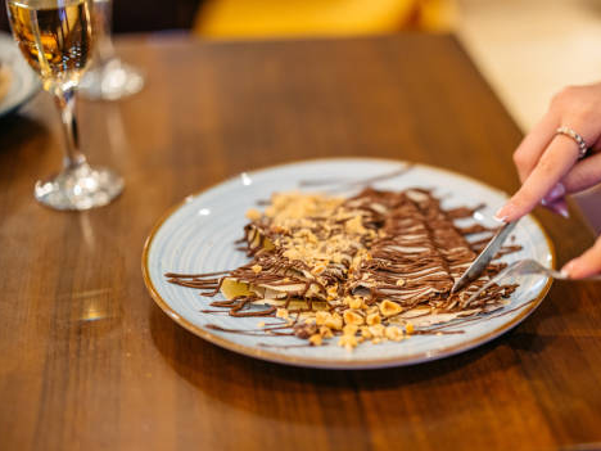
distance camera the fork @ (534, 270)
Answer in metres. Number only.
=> 0.70
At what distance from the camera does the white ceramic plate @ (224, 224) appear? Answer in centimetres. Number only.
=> 77
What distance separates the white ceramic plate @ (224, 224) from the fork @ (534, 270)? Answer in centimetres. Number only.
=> 21
